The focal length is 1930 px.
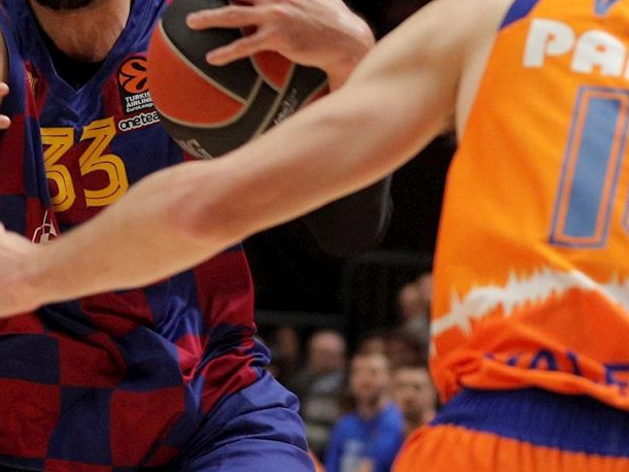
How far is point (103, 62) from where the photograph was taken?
458 cm

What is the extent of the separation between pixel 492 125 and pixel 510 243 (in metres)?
0.19

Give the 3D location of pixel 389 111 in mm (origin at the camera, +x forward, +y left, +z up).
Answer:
(2989, -114, 190)

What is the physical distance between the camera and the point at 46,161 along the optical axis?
4438mm

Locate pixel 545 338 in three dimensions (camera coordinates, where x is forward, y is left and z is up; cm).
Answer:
(289, -34, -15)

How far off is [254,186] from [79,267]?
1.18 ft

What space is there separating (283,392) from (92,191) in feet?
2.25

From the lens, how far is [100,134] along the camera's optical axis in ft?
14.7

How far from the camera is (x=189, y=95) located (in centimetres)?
396

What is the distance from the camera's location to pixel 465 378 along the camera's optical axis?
3.01 meters

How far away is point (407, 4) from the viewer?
15.3 m

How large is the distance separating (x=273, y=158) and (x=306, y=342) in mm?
10811

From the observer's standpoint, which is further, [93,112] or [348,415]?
[348,415]

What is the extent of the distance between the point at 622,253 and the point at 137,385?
174cm

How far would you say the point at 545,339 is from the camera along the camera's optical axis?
9.47 ft

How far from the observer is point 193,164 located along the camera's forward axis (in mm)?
3110

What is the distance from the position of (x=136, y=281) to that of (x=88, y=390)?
1200 millimetres

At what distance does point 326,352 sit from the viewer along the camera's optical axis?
38.0 feet

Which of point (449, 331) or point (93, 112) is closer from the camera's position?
point (449, 331)

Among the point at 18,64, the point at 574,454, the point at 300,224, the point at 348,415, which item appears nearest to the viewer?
the point at 574,454

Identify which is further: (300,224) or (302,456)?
(300,224)

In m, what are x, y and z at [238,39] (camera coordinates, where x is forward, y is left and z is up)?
(3.89, 0.15, 0.39)

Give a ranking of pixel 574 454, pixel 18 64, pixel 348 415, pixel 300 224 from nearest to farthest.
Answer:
pixel 574 454 → pixel 18 64 → pixel 348 415 → pixel 300 224
